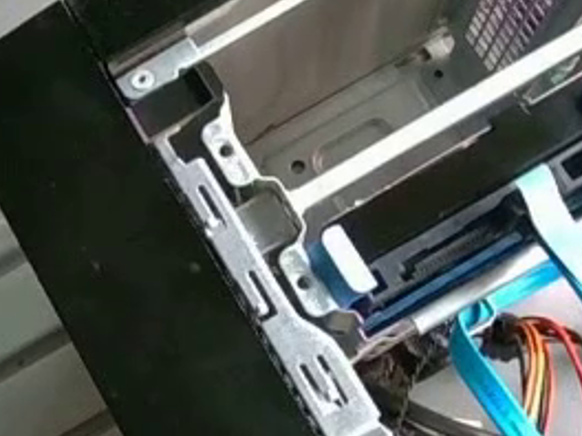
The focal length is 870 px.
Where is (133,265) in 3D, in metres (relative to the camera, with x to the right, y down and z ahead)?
(-0.034, 0.010, 0.183)

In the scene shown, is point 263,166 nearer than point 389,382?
No

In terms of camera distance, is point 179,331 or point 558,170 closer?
point 179,331

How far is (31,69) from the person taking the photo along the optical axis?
0.19 metres

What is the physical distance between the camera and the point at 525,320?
314mm

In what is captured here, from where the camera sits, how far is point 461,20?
0.35 m

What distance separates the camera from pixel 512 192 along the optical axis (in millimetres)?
200

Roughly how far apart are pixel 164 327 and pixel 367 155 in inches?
2.54

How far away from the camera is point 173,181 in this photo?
19.0 centimetres

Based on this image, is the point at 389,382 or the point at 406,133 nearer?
the point at 406,133

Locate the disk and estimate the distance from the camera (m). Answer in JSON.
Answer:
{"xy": [481, 243], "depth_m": 0.207}

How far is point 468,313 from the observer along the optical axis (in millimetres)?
264

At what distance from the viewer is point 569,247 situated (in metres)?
0.19

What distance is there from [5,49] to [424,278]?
109 millimetres

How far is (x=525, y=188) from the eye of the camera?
0.19 m

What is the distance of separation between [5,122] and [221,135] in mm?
49

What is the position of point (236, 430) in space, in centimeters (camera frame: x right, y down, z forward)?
(-1.1, 4.4, 17.5)

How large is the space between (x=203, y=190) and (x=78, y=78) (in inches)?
1.47

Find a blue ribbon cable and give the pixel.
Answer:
(569, 340)
